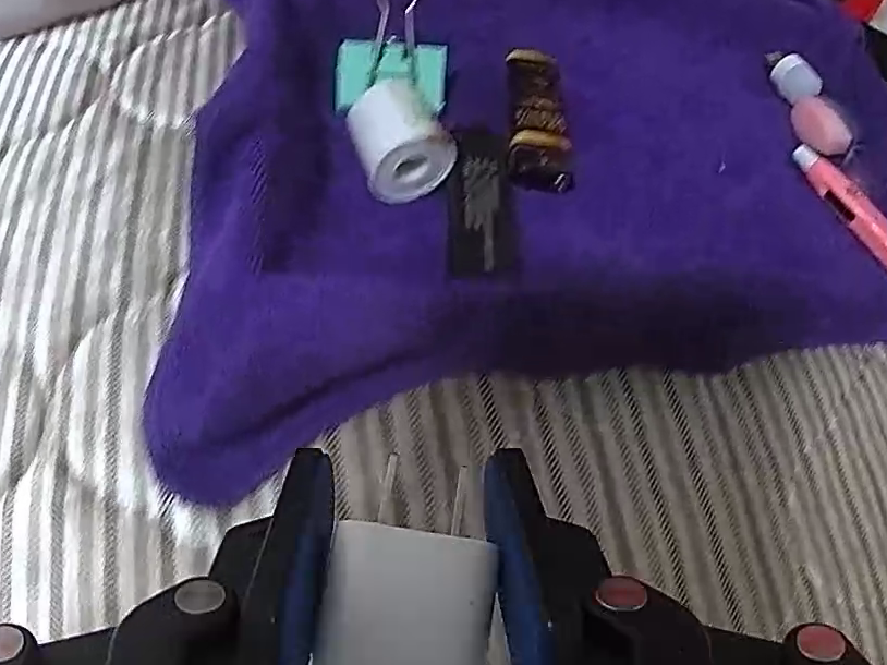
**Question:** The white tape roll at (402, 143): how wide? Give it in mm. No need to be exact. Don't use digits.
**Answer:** Twenty-nine millimetres

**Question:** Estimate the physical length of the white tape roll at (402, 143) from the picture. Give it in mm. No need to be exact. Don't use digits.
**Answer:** Forty-one millimetres

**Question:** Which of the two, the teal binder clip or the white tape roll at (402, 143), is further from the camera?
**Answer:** The teal binder clip

